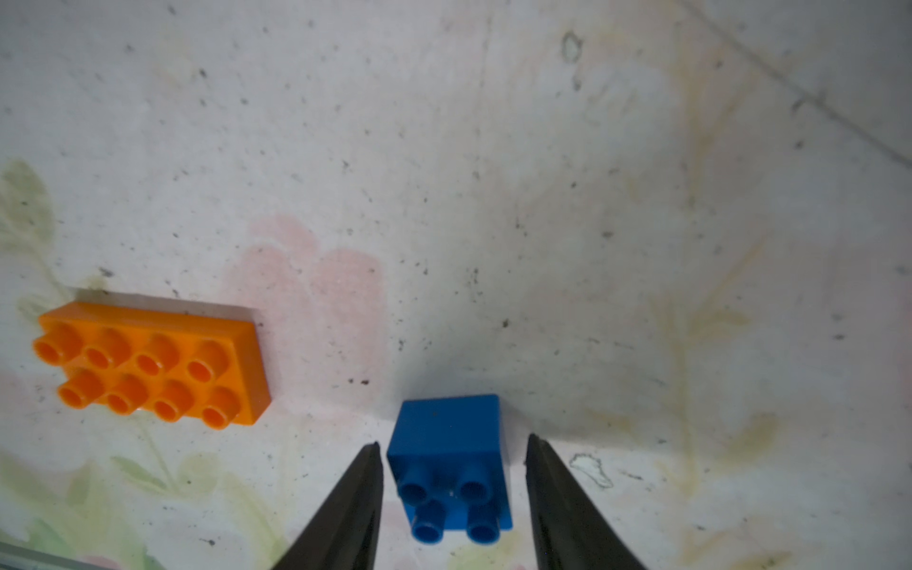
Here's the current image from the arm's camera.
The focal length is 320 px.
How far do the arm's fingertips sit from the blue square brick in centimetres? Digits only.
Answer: 1.2
